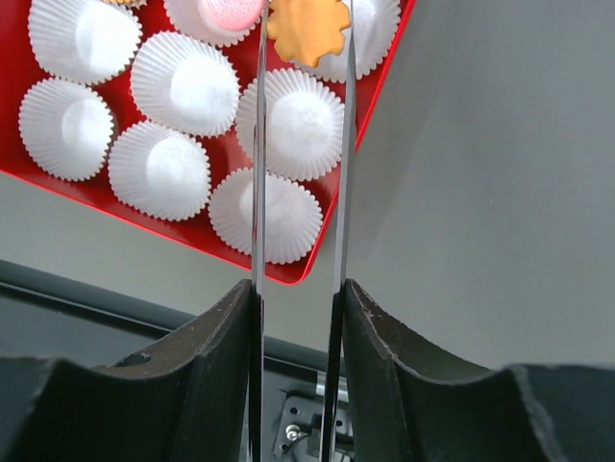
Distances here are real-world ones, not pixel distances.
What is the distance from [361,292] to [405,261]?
181 millimetres

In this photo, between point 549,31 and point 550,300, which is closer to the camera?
point 549,31

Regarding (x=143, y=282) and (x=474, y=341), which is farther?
(x=143, y=282)

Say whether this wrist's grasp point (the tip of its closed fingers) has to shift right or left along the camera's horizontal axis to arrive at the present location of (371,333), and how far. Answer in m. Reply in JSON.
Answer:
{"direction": "right", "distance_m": 0.019}

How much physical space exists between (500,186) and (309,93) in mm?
151

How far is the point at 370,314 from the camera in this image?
103 millimetres

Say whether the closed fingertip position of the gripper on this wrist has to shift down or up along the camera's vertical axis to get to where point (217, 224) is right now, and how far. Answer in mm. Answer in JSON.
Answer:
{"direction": "up", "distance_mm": 27}

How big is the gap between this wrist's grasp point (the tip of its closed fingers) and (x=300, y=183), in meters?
0.13

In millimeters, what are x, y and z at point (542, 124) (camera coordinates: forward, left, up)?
(257, -162, 75)

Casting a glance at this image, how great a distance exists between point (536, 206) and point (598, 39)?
0.11 m

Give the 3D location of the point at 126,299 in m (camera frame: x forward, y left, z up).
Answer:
(0.342, 0.165, -0.060)

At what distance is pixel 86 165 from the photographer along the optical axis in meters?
0.28

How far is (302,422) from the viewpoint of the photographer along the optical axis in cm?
33.3

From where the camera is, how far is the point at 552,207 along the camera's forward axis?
0.885 feet

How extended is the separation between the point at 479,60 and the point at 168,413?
281mm

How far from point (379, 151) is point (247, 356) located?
0.20 meters

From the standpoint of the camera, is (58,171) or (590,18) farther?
(58,171)

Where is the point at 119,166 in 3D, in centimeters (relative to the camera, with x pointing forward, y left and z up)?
(27.6, 13.8, 4.9)

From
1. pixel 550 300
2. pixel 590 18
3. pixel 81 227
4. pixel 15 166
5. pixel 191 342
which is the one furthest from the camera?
pixel 81 227

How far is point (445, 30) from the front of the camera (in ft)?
0.82

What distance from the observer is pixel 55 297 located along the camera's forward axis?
35.5 centimetres

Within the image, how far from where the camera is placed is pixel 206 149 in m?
0.28

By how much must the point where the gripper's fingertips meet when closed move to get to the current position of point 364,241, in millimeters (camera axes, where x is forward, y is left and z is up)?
(146, -48, 15)

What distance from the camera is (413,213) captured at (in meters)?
0.28

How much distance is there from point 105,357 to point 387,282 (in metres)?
0.27

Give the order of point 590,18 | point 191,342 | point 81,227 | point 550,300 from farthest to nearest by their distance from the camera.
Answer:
point 81,227 > point 550,300 > point 590,18 > point 191,342

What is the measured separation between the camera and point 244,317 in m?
0.11
